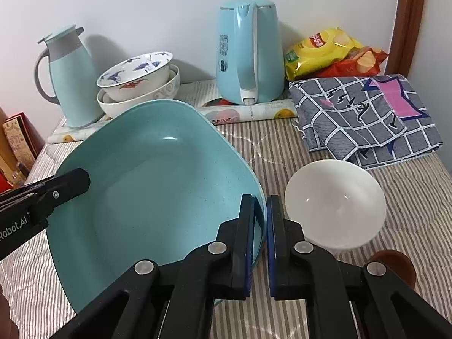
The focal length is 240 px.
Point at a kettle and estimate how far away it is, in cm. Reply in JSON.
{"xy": [250, 53], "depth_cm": 34.8}
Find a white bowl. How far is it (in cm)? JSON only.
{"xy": [118, 77], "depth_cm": 47.1}
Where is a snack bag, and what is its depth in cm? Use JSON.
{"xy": [328, 46], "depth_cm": 46.2}
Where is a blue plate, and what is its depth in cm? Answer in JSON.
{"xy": [167, 177], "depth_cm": 14.8}
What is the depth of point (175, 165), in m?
0.151
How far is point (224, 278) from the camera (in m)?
0.066
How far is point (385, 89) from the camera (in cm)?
39.9
